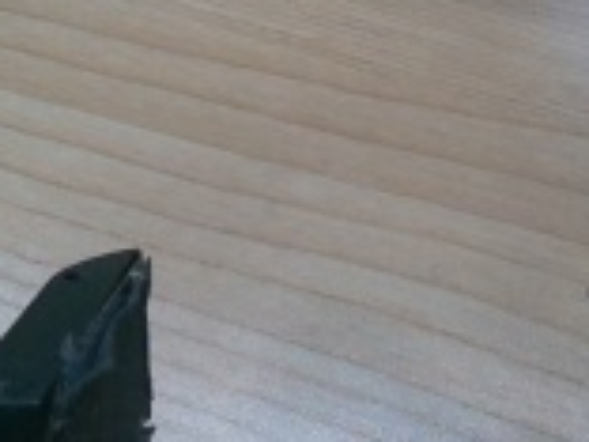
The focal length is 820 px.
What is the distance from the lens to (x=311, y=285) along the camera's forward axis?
14.1cm

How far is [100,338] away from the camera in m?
0.08

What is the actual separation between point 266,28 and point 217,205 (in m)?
0.05

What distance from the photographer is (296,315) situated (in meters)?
0.14

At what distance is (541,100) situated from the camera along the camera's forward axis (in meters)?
0.16

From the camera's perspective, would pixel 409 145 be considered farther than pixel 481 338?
Yes

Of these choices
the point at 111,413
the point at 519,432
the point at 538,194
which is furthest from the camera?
the point at 538,194

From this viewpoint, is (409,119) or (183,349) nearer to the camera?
(183,349)

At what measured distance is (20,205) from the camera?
0.16 meters

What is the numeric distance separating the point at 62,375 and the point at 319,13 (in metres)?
0.13

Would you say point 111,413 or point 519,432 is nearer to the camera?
point 111,413

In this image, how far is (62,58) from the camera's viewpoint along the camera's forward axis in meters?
0.18

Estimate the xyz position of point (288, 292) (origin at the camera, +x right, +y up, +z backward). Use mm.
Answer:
(-1, -12, -141)

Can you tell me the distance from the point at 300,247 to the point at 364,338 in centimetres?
2.1

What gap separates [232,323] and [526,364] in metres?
0.05

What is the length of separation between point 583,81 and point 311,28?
5.7cm

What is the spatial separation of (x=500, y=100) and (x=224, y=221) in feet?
0.20

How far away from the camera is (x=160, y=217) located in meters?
0.15

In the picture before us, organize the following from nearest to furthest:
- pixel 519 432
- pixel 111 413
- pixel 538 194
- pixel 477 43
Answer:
pixel 111 413 → pixel 519 432 → pixel 538 194 → pixel 477 43

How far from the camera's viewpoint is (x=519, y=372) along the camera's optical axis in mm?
129

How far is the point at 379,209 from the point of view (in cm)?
14.9

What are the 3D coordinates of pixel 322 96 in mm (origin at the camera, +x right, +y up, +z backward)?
(6, 25, -167)

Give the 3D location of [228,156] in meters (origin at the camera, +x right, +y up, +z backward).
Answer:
(-0.013, 0.012, -0.159)
